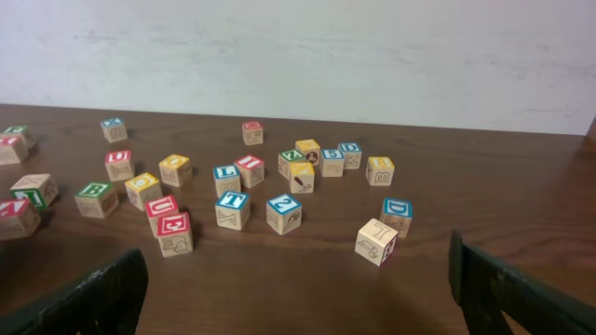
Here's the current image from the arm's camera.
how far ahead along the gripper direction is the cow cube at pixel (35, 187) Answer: About 23.2 cm
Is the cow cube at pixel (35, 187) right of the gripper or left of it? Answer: Left
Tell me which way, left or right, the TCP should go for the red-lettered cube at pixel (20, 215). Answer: Left
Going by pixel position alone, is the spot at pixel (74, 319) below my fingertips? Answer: Yes
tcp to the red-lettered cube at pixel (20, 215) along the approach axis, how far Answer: About 18.7 cm
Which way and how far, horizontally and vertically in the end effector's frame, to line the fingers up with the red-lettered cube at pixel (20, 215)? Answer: 28.6 cm left; 10.4 cm down
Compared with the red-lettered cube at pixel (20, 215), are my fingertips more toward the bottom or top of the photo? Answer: Bottom
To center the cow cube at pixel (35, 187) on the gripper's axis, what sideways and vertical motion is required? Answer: 30.3 cm left; 9.5 cm down
